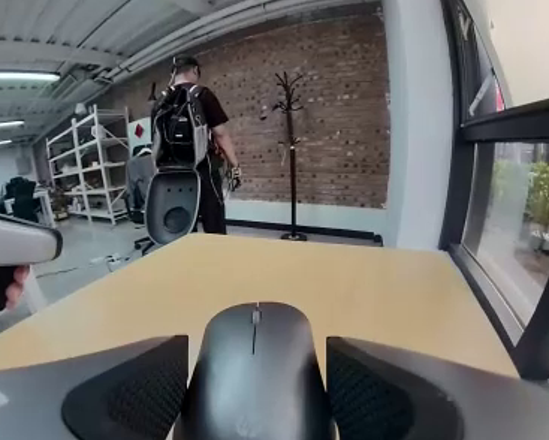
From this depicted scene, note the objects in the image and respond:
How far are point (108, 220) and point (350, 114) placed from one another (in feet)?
14.192

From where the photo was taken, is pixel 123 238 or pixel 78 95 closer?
pixel 123 238

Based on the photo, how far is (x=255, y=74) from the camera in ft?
8.030

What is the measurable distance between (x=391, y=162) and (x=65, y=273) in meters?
3.501

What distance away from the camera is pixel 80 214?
423.2cm

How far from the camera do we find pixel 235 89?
8.484 ft

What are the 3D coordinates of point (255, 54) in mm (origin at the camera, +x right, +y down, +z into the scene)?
(-200, -1983, 2371)

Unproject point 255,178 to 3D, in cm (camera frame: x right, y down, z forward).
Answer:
(-24.3, -52.5, 283.7)

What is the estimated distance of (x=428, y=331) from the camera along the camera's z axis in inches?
8.62

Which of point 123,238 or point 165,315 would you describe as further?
point 123,238

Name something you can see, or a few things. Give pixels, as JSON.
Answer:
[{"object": "mouse", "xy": [253, 397]}]

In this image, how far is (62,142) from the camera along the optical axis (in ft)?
12.585

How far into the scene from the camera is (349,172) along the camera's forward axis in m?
2.395

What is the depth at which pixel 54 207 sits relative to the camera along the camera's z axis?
12.311 ft

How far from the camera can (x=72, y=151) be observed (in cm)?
328.2

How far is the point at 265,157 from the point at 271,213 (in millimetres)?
696

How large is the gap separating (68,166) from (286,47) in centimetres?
500.7
